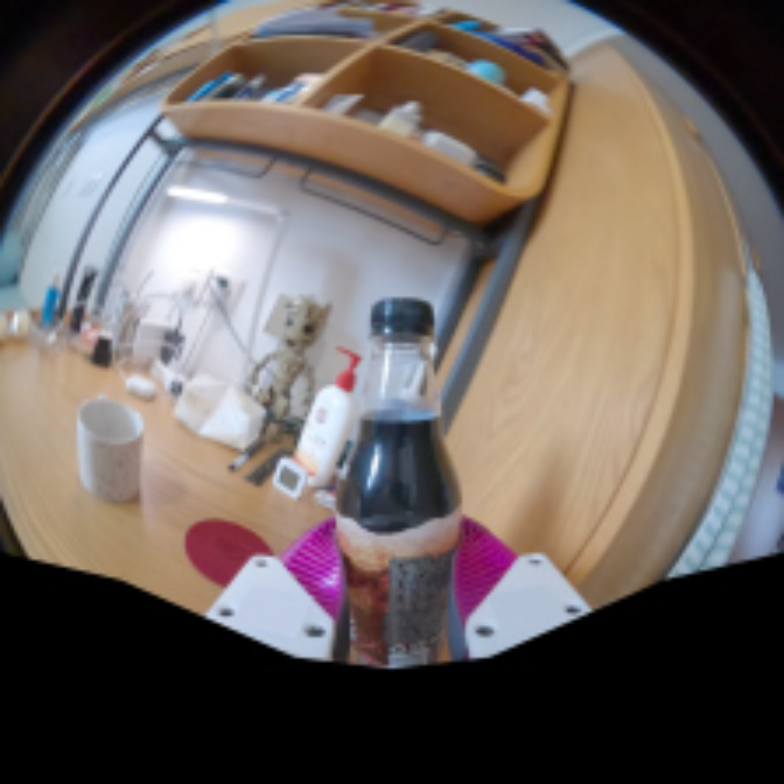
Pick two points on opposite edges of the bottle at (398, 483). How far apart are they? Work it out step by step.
True size ≈ 4.2 cm
Endpoints: (341, 483), (456, 483)
Size in the image = 456 - 341 = 115 px
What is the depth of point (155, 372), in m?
0.474
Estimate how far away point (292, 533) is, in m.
0.297
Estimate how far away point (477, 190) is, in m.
0.407
